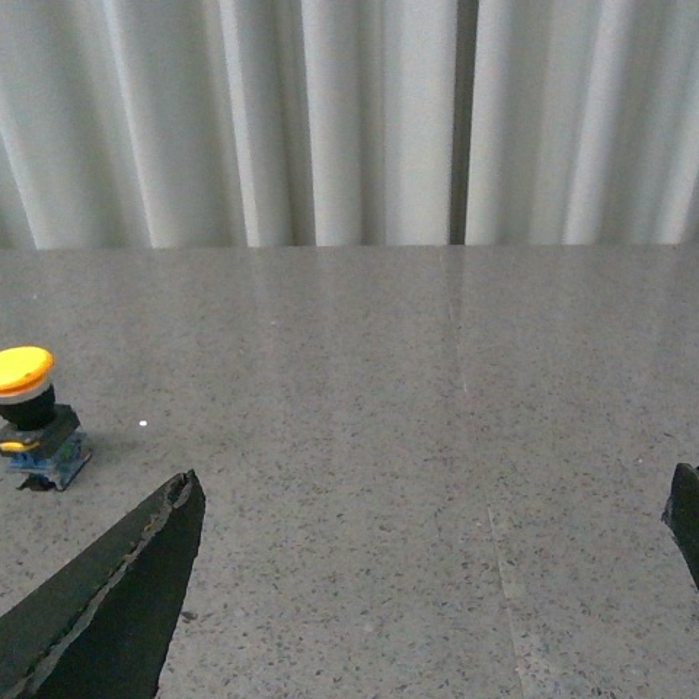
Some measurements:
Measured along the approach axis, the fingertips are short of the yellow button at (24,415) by 174 mm.
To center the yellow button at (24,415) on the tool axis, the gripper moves 194 mm to the left and 112 mm down.
